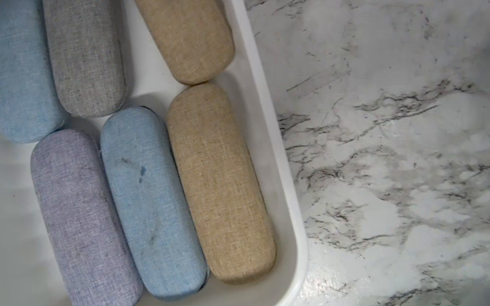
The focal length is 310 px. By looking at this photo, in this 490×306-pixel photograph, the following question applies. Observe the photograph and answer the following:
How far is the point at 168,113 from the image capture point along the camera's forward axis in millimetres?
271

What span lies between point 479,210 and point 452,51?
0.436ft

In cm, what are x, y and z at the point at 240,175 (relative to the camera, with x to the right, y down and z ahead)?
(-0.4, 1.7, 25.4)

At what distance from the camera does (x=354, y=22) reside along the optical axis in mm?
293

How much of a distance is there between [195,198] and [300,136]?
11.0 centimetres

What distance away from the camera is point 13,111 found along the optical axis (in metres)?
0.265

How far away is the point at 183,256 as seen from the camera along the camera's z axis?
25.5 cm

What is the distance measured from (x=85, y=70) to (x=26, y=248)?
15.8 cm

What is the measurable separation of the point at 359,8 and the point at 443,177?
0.530 ft

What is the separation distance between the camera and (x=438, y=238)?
28.2 centimetres

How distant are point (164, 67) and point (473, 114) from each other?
11.08 inches

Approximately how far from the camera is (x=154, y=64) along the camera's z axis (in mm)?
296

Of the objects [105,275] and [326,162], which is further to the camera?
[326,162]

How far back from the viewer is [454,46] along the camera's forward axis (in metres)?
0.287

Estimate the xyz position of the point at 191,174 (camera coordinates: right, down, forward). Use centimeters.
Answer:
(-4.6, 1.7, 26.2)

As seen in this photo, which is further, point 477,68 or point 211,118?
point 477,68

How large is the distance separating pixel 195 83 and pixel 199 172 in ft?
0.237

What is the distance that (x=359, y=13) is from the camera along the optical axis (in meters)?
0.293

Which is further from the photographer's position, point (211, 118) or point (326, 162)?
point (326, 162)

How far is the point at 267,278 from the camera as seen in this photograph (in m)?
0.249

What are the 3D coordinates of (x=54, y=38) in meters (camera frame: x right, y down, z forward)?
(-0.162, -0.090, 0.262)
